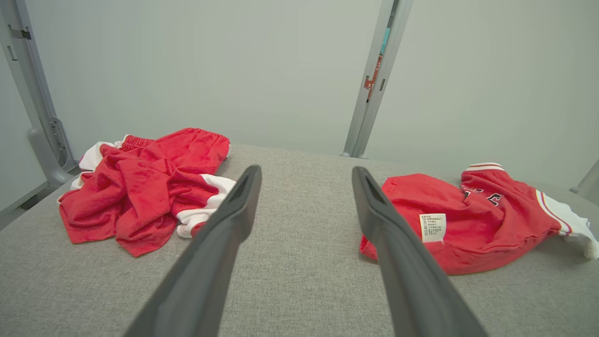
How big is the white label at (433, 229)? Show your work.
Physical span ~ 2.9 cm
Opposite edges: (432, 214), (434, 241)
Span in the image = sqrt((434 - 432)**2 + (241 - 214)**2) = 27 px
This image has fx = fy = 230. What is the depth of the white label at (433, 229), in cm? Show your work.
Depth = focal length * physical span / span in the image = 230 * 2.9 / 27 = 24.7 cm
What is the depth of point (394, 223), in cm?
7.4
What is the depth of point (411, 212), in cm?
27.9
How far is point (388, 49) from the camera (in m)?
0.645
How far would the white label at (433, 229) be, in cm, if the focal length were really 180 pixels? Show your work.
Depth = focal length * physical span / span in the image = 180 * 2.9 / 27 = 19.3 cm
